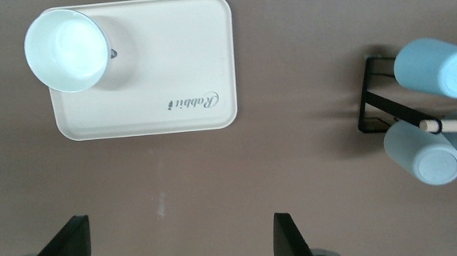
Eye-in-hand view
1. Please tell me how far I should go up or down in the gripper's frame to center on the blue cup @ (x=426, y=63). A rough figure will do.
9 centimetres up.
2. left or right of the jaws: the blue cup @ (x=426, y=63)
Right.
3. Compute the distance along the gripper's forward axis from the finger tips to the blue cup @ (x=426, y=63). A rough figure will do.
24 centimetres.
